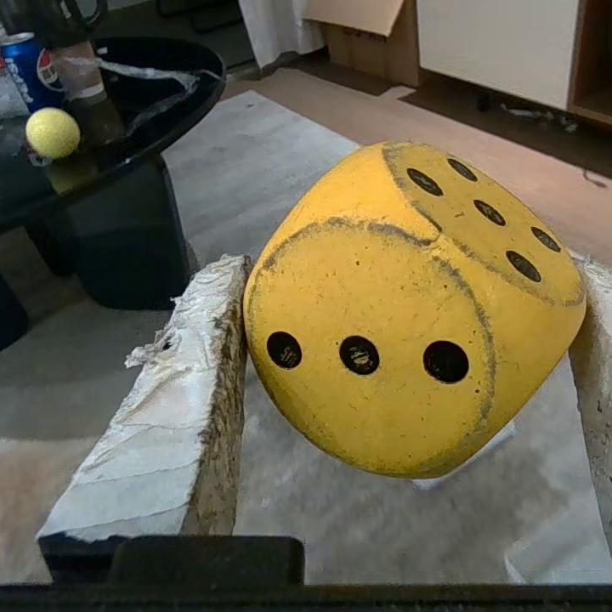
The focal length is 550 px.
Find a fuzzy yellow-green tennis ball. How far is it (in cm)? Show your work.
Pixel: (52, 133)
Edges: (27, 142), (78, 125)
Span in pixels = sqrt((78 - 27)**2 + (142 - 125)**2) = 54 px
Actual span ~ 6.7 cm
Distance = focal length * actual span / span in pixels = 550 * 6.7 / 54 = 68.2 cm
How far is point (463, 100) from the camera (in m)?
1.802
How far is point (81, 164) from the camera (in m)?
0.736
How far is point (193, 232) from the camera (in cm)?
138.2
